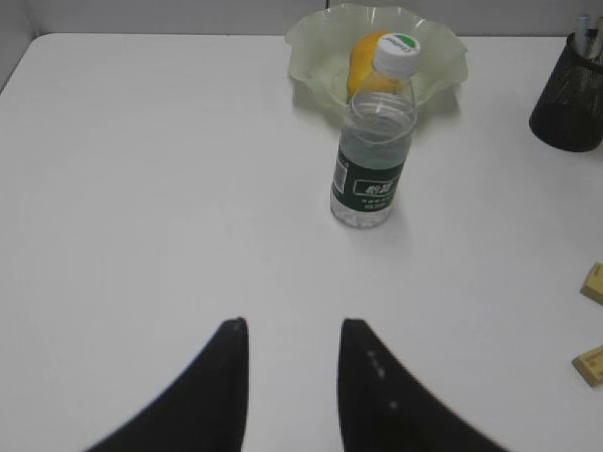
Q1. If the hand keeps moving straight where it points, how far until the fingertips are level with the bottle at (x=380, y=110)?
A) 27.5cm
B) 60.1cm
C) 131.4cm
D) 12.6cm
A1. A

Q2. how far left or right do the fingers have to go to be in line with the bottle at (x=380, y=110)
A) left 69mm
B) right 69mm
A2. B

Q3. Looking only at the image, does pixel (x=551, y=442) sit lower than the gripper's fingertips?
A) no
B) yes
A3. B

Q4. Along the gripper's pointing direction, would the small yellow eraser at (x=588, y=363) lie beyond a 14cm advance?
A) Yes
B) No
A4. A

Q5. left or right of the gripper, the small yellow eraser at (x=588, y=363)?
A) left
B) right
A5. B

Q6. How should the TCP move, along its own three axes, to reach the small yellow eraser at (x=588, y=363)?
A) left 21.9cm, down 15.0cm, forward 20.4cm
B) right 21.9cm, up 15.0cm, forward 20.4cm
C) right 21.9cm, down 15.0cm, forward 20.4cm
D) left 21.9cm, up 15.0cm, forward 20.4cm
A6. C

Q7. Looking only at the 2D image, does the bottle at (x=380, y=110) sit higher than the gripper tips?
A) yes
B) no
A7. A

